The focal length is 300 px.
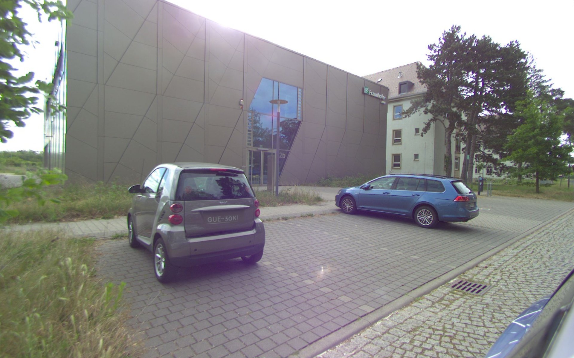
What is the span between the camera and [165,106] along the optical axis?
1631 cm

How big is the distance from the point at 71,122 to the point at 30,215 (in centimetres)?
817

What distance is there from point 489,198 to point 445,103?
56.5 feet

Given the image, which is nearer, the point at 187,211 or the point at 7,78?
the point at 7,78

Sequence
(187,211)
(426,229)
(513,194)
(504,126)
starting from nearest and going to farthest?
(187,211) → (426,229) → (513,194) → (504,126)

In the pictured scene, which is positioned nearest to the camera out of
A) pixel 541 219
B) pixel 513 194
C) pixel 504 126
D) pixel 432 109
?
pixel 541 219

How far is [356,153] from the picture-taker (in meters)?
27.8

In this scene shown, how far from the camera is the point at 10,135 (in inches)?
126

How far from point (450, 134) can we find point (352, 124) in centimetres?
1521

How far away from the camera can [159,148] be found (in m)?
16.1

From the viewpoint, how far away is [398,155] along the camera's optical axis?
4993 cm

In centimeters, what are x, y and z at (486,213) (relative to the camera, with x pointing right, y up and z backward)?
(814, -145, -1187)

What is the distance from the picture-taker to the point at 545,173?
24016 millimetres

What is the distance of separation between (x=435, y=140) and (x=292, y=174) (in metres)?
25.7

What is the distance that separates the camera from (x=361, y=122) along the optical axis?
92.8ft

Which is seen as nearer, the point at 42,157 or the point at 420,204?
the point at 420,204

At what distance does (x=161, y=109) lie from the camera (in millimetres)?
16137

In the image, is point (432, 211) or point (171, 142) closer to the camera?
point (432, 211)

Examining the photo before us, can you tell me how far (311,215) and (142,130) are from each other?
10.8 meters

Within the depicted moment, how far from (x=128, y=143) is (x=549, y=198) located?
27212 millimetres

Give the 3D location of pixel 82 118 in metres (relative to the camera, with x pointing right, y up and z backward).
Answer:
(-9.35, 2.58, -13.83)

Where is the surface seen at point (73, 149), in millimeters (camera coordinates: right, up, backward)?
(-9626, 1149, -13661)

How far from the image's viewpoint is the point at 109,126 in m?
14.6
